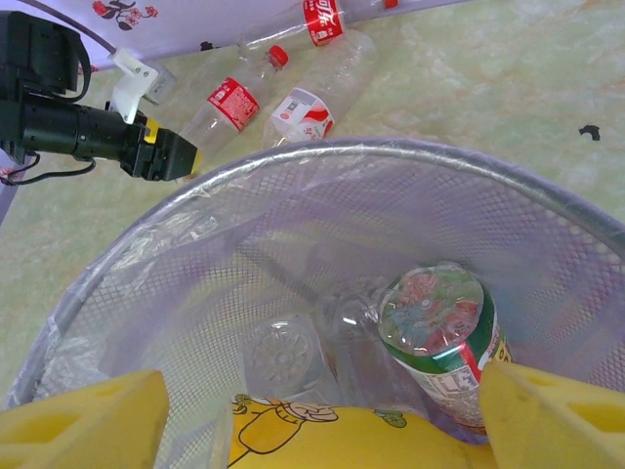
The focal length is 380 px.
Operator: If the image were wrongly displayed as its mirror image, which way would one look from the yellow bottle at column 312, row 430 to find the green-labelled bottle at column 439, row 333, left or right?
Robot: left
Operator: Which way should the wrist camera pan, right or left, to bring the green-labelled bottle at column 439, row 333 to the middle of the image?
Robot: right
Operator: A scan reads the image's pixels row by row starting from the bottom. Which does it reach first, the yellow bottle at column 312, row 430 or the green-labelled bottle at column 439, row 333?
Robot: the yellow bottle
